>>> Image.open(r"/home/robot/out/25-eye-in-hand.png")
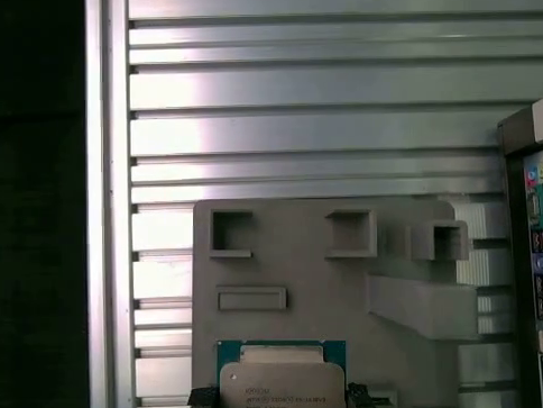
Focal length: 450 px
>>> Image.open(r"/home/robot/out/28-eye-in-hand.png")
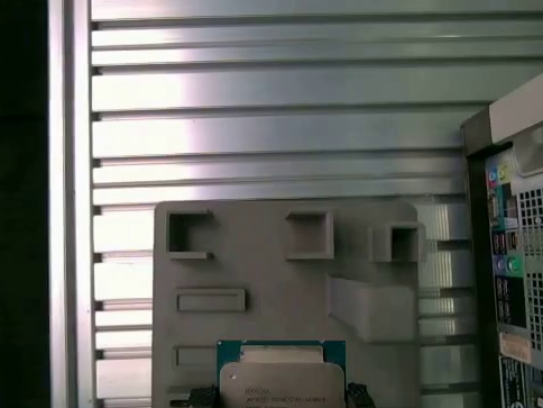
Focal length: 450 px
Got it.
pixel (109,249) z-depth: 36.5 centimeters
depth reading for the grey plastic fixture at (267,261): 36.4 centimeters
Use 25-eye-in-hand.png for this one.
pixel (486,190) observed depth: 38.8 centimeters
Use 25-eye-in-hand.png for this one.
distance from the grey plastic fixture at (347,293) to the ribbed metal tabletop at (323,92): 17.1 centimeters
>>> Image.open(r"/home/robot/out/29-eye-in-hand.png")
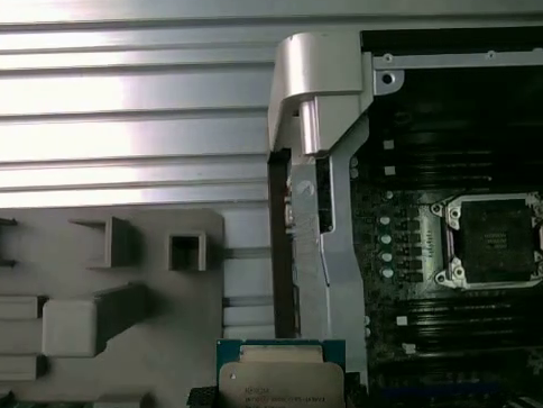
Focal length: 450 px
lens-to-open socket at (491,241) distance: 36.0 centimeters
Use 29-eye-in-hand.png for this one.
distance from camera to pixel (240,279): 36.7 centimeters
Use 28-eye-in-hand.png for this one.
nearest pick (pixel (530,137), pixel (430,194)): Pixel (530,137)
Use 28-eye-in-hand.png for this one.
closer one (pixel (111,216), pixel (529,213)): Pixel (529,213)
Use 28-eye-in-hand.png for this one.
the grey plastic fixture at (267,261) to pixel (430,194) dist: 15.0 centimeters
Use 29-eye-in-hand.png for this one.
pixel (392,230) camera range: 35.8 centimeters
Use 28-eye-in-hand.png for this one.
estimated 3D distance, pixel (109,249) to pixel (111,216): 2.8 centimeters
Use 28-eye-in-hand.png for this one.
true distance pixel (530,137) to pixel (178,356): 30.3 centimeters
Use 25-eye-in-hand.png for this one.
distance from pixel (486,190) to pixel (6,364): 123.7 centimeters
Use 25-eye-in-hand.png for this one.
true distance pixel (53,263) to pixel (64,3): 72.5 centimeters
